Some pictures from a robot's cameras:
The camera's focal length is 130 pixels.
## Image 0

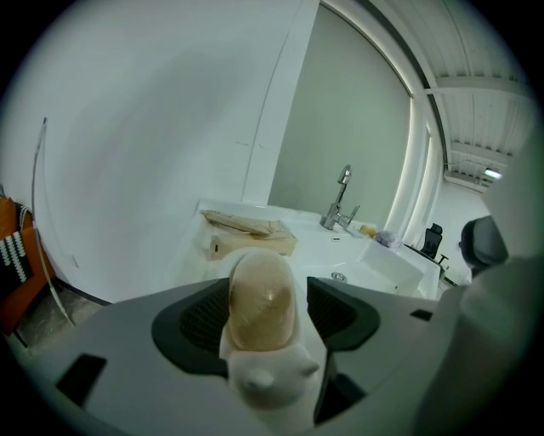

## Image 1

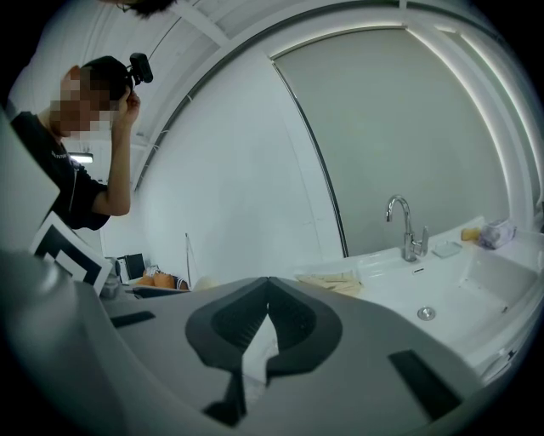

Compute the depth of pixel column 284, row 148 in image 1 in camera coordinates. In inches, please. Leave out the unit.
24.3
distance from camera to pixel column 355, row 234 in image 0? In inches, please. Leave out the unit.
20.6
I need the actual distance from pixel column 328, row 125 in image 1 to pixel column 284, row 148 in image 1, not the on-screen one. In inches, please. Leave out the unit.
14.0
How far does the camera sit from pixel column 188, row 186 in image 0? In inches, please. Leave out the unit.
14.1
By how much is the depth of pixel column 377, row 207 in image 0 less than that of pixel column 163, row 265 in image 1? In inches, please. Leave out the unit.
20.8
